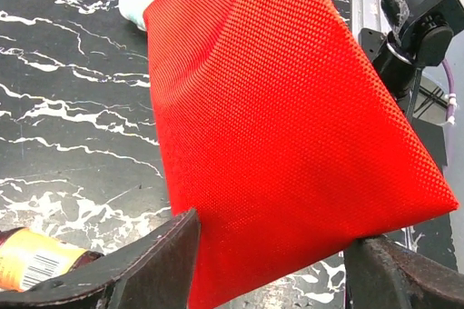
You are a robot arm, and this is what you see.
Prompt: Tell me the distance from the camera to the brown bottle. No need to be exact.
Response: 24 cm

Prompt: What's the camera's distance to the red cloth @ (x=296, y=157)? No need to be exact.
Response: 12 cm

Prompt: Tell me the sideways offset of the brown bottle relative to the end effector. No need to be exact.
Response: 16 cm left

